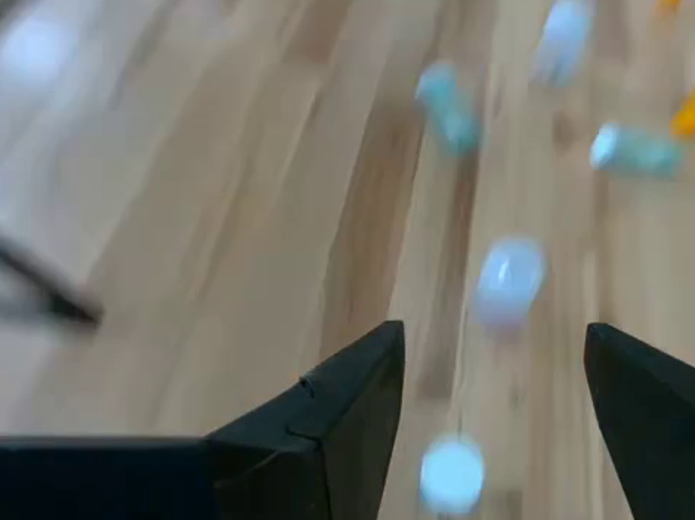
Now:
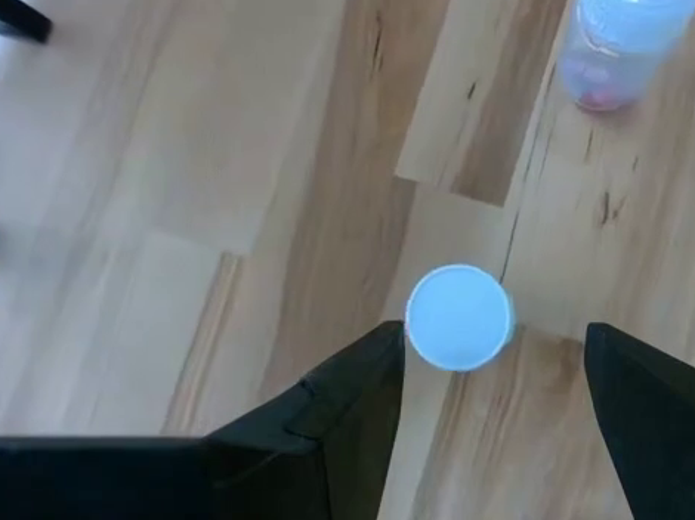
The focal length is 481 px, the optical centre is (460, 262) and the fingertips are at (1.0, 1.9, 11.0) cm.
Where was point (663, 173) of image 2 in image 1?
[544, 370]
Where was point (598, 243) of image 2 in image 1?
[514, 416]
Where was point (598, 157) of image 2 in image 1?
[504, 364]
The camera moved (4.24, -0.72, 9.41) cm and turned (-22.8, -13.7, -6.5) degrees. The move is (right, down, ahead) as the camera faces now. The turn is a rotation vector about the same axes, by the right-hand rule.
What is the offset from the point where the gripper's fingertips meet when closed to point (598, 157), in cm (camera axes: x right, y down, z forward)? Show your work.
Match in image 1: (504, 364)
Lens distortion: small
With the camera's turn undone = (504, 364) rotated by (22.8, 13.7, 6.5) degrees = (624, 181)
Parallax in x = 624 - 598 = 26 px
Pixels from centre = 624 - 460 = 164 px
Depth = (focal length * move right - pixels from centre * move ahead) / parallax = (481 * 4.24 - 164 * 9.41) / 26 = (2039.44 - 1543.24) / 26 = 496.2 / 26 = 19.1 cm
Right of the camera = (x - centre x) * depth / focal length = (598 - 460) * 19.1 / 481 = 5.5 cm
Down from the camera = (y - centre y) * depth / focal length = (157 - 262) * 19.1 / 481 = -4.2 cm
From the fingertips = (right, down, depth) - fingertips = (5.5, -4.2, 19.1) - (1.0, 1.9, 11.0) = (4.5, -6.1, 8.1) cm
Between the fingers? no
